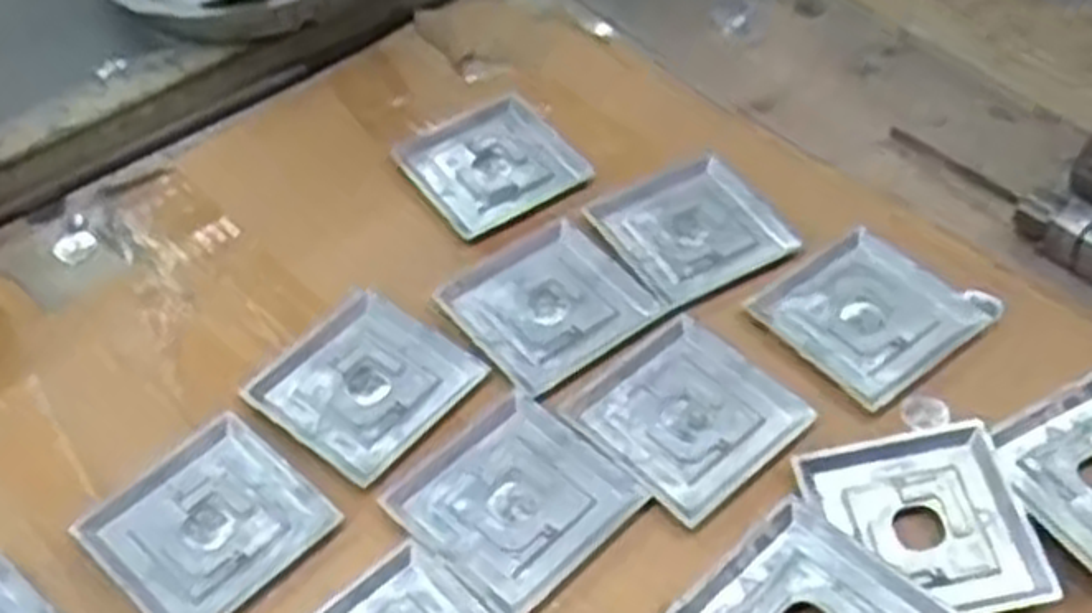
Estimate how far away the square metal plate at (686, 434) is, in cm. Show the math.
Edge pixels: (625, 353), (758, 471)
True span ≈ 8.7 cm
Span in pixels = √((758 − 625)² + (471 − 353)²) = 178 px
Focal length ≈ 1170 px
Distance from the camera = focal length × true span / span in pixels = 1170 × 8.7 / 178 = 57.2 cm
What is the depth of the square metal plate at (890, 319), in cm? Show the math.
Edge pixels: (746, 304), (1003, 310)
True span ≈ 13.3 cm
Span in pixels = √((1003 − 746)² + (310 − 304)²) = 257 px
Distance from the camera = focal length × true span / span in pixels = 1170 × 13.3 / 257 = 60.5 cm
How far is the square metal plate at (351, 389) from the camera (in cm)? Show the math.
Edge pixels: (300, 442), (426, 325)
True span ≈ 8.7 cm
Span in pixels = √((426 − 300)² + (442 − 325)²) = 172 px
Distance from the camera = focal length × true span / span in pixels = 1170 × 8.7 / 172 = 59.2 cm
